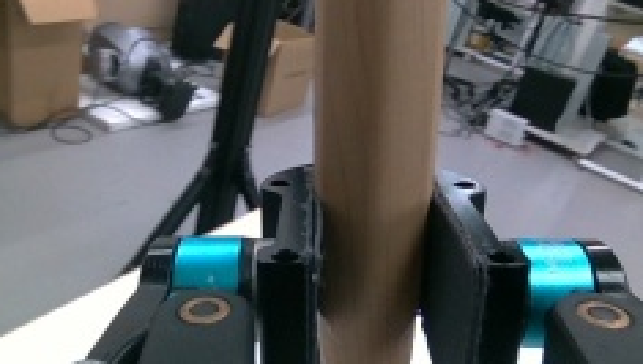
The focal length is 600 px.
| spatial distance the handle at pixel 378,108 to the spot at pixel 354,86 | 0.5 cm |
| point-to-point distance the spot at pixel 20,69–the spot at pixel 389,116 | 221.1 cm |
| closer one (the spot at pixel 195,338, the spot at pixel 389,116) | the spot at pixel 195,338 |
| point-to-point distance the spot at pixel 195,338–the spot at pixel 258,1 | 140.4 cm |
